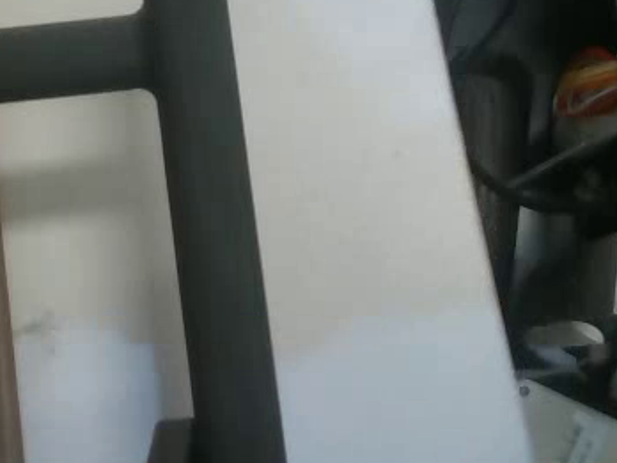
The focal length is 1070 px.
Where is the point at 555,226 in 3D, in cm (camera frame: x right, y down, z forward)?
(14.7, -0.3, 65.4)

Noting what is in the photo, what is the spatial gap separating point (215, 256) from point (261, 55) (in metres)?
0.10

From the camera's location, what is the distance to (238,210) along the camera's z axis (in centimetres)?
17.3

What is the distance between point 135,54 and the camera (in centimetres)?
18.0

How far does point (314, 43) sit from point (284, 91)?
0.046ft

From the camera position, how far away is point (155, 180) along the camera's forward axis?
25.7 centimetres

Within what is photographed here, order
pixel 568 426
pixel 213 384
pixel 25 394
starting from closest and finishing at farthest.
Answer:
pixel 213 384, pixel 25 394, pixel 568 426

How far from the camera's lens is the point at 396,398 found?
252mm

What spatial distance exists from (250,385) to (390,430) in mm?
90

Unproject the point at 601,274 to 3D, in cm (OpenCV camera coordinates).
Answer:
(13.8, 2.0, 51.9)

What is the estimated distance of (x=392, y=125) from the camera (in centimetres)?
26.1

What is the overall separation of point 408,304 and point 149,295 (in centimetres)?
6.1

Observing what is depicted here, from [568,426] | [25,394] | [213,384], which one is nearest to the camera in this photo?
[213,384]

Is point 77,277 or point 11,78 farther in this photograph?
point 77,277

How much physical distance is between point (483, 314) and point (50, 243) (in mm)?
104

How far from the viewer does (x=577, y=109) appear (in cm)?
58.8

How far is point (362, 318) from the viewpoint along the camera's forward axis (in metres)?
0.25

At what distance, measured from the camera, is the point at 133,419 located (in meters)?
0.25

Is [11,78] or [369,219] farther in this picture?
[369,219]

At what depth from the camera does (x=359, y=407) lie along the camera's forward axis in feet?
0.82

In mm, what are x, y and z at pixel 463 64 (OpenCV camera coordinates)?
(93, -101, 660)

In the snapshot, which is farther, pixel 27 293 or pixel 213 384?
pixel 27 293

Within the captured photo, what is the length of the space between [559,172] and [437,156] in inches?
15.83
